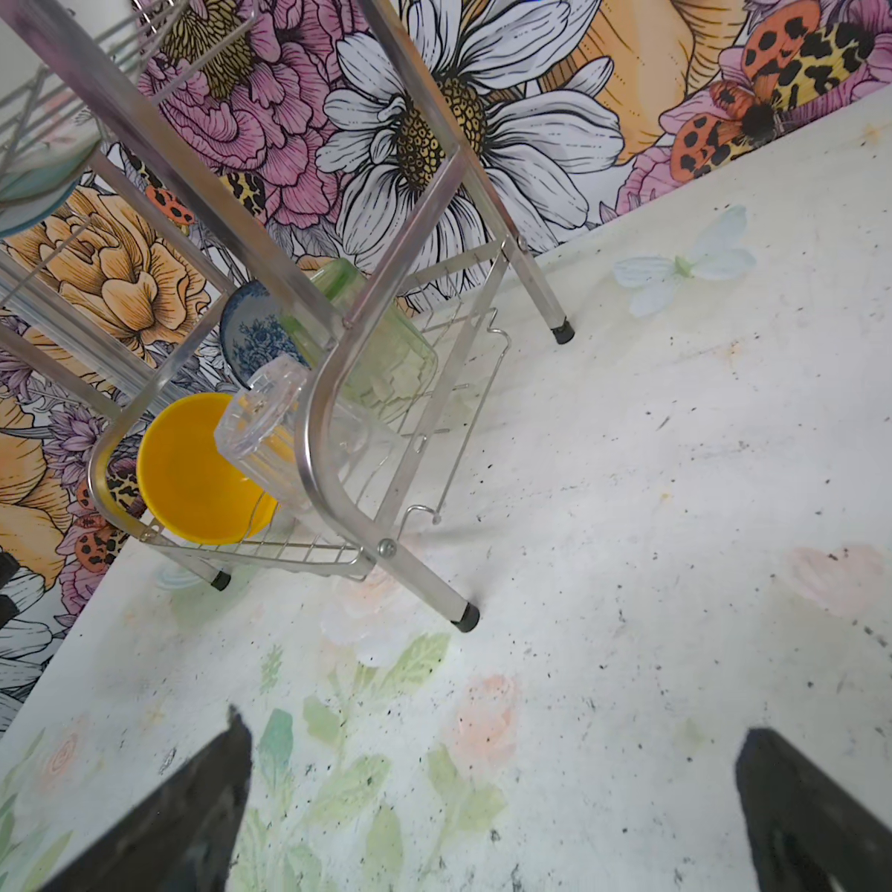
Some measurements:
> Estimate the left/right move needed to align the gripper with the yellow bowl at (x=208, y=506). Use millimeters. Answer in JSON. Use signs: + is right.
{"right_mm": -215}
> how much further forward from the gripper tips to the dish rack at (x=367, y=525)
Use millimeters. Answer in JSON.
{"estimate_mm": 142}
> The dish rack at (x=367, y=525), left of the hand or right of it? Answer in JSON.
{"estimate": "left"}
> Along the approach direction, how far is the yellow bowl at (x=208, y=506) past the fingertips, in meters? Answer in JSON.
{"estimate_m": 0.271}
